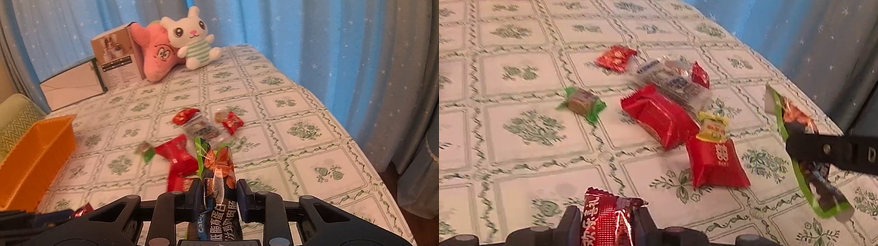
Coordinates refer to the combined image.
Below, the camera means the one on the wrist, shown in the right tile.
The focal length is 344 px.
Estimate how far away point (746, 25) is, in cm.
94.3
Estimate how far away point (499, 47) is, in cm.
37.1
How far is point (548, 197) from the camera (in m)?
0.24
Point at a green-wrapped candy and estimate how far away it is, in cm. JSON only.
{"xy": [583, 103], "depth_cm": 30.7}
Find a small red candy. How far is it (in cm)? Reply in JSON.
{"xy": [615, 57], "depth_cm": 38.0}
